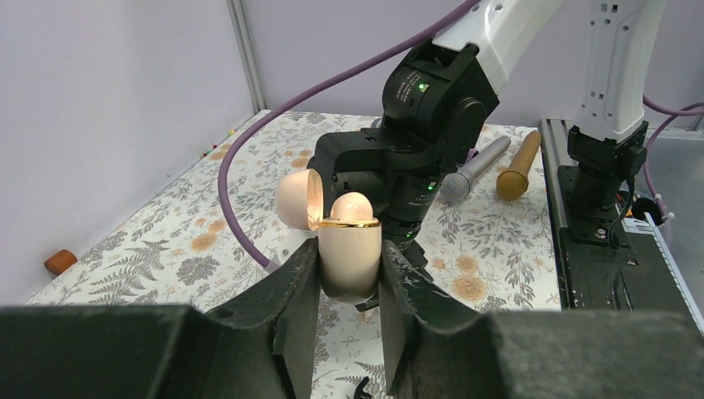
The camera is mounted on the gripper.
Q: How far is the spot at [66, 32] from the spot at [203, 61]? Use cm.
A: Approximately 29.4 centimeters.
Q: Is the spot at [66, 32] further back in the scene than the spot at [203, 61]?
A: No.
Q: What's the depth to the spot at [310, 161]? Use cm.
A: Approximately 29.0 centimeters.
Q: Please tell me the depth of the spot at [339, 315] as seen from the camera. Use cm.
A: Approximately 44.7 centimeters.
